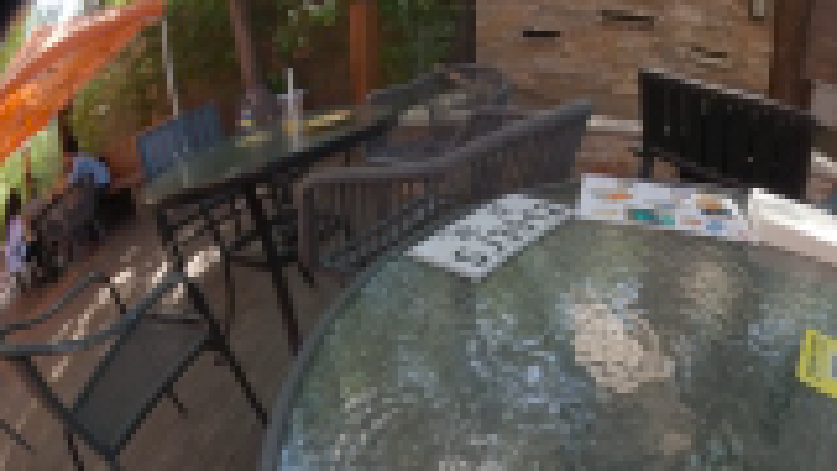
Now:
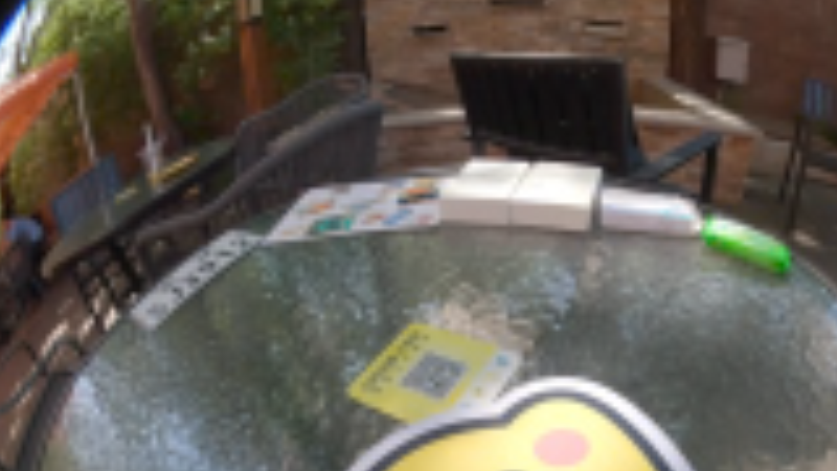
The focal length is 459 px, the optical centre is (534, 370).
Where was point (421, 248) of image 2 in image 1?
[757, 261]
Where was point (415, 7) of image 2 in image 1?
[528, 10]
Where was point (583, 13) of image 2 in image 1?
[691, 39]
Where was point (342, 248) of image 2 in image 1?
[682, 243]
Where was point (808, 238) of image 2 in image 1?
out of view
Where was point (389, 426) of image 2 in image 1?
out of view
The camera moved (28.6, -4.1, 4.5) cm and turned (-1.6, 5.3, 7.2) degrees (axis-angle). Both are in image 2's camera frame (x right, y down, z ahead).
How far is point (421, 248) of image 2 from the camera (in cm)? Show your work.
In image 1: (757, 261)
Lens distortion: too large to triangulate
Estimated depth ≈ 40.8 cm
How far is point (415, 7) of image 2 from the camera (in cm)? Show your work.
In image 1: (528, 10)
Lens distortion: too large to triangulate
Estimated depth ≈ 284.2 cm
